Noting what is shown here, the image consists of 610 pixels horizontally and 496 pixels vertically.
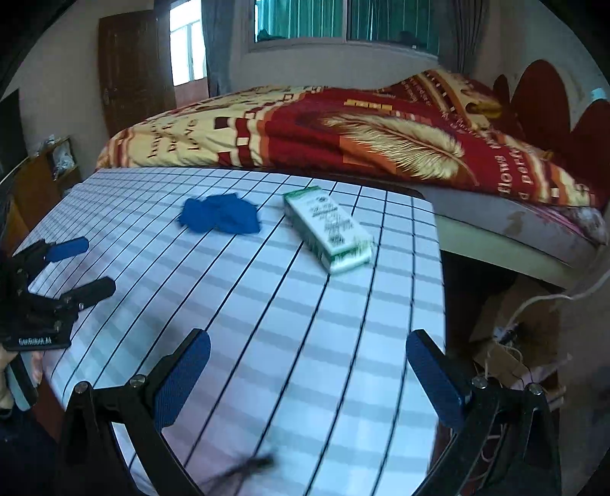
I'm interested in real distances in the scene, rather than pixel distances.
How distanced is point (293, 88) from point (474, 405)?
152.1 cm

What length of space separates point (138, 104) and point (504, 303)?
312.4cm

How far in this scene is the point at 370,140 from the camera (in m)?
0.40

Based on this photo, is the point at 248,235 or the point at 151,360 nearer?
the point at 151,360

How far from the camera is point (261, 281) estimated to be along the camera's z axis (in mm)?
246

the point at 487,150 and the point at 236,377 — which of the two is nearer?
the point at 236,377

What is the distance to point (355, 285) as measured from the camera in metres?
0.24

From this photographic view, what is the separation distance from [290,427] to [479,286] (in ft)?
3.02

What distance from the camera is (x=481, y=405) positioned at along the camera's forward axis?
1.97 inches

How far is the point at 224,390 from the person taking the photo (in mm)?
163

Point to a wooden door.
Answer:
(134,69)

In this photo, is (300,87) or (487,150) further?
(300,87)

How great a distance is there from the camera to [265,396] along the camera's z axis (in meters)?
0.16

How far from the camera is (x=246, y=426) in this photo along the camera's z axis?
0.14 metres

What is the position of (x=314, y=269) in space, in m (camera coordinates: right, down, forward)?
(0.007, 0.007, 0.257)

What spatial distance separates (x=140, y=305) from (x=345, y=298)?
9.27 inches

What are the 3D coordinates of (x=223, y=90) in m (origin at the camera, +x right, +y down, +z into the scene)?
(-0.739, -1.512, 1.545)

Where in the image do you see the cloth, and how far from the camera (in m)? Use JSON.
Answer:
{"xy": [221, 214], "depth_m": 0.289}

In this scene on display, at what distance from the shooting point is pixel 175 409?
66 millimetres
